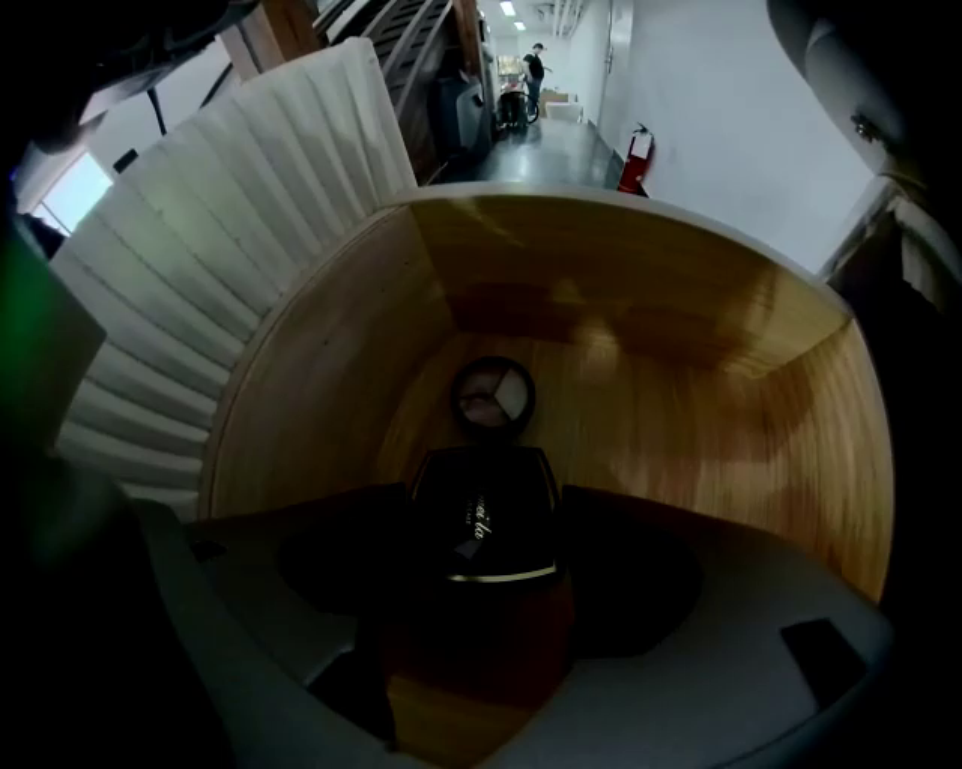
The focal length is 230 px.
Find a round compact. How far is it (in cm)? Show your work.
Location: (492, 394)
Edge pixels: (451, 398), (534, 398)
Span in pixels = 534 - 451 = 83 px
True span ≈ 5.1 cm
Depth = focal length × true span / span in pixels = 230 × 5.1 / 83 = 14.1 cm
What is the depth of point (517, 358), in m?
0.157
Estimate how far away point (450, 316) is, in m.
0.154
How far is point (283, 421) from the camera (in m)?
0.076
